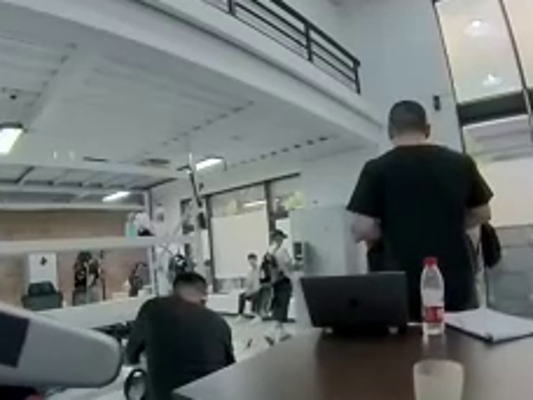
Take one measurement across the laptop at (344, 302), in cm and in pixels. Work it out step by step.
Actual span ≈ 29.3 cm
Opposite edges: (305, 302), (407, 302)
Span in pixels = 407 - 305 = 102 px
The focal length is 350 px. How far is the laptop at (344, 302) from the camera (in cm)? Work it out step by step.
Distance from the camera = focal length · actual span / span in pixels = 350 · 29.3 / 102 = 100.5 cm
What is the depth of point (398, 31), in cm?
402.3
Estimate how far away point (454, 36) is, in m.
3.78
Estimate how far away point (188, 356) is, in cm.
133.2
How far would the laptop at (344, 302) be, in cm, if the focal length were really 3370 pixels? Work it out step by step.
Distance from the camera = focal length · actual span / span in pixels = 3370 · 29.3 / 102 = 968.0 cm
